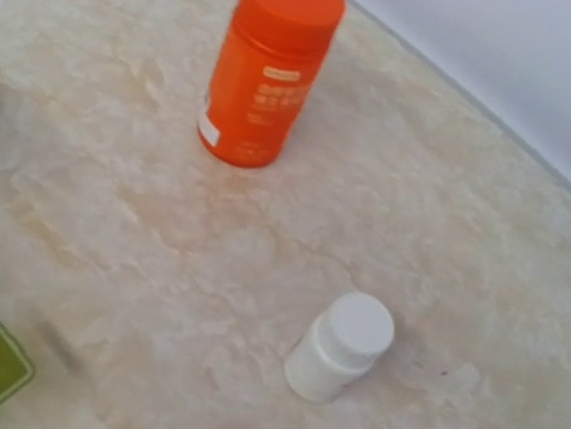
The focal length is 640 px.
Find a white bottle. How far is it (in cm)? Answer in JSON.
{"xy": [349, 337], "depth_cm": 26.2}
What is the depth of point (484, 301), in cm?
36.8
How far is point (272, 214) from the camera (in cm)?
35.8
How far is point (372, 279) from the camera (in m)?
0.353
